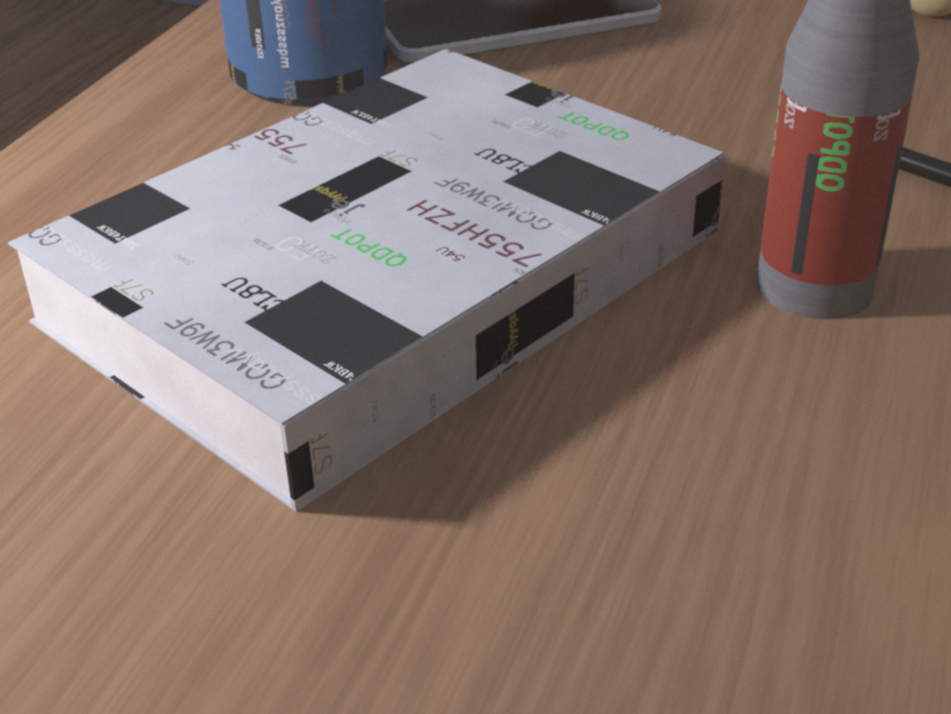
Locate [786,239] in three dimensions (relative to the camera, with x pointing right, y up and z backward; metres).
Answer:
(0.112, 0.042, -0.475)

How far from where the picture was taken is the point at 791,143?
0.456 meters

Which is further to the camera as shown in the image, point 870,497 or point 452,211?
point 452,211

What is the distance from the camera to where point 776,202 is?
0.474 meters

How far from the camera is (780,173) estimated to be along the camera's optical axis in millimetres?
467

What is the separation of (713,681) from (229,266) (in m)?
0.217

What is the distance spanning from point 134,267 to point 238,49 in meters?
0.206

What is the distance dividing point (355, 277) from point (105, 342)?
0.296 feet

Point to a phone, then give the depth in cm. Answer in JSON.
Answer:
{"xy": [503, 23], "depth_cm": 69.5}

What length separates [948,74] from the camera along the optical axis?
65.3 centimetres

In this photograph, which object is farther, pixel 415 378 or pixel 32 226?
pixel 32 226

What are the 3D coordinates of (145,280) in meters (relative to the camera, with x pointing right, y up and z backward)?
(-0.113, 0.026, -0.452)

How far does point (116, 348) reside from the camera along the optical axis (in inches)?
17.89

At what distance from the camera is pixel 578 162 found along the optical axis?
0.514 metres

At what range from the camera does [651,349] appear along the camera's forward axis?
0.474 meters

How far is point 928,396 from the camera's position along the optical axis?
0.449m

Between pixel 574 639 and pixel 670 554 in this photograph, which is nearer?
pixel 574 639

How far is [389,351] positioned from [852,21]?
0.183 meters
